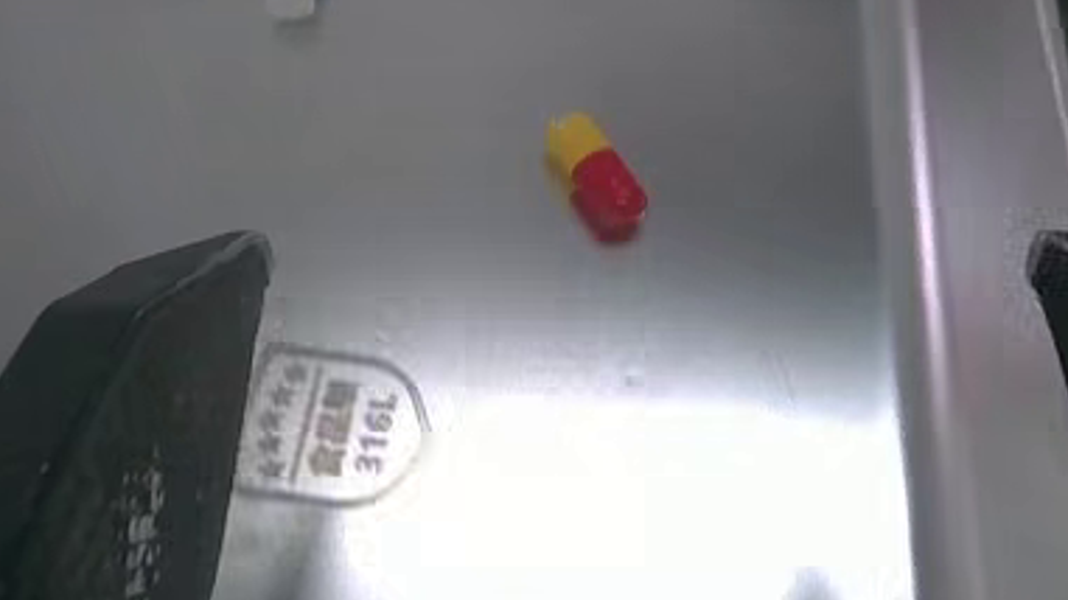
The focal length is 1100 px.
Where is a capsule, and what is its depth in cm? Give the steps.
Pixel: (606, 197)
Opposite edges: (558, 122), (632, 234)
Size in pixels = √((632 − 558)² + (234 − 122)²) = 134 px
Physical size ≈ 1.9 cm
Distance from the camera = focal length × physical size ÷ size in pixels = 1100 × 1.9 ÷ 134 = 15.6 cm
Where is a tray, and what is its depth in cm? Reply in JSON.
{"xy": [719, 539], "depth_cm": 13.3}
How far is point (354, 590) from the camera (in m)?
0.13
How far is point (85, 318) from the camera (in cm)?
7.4
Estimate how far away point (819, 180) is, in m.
0.16
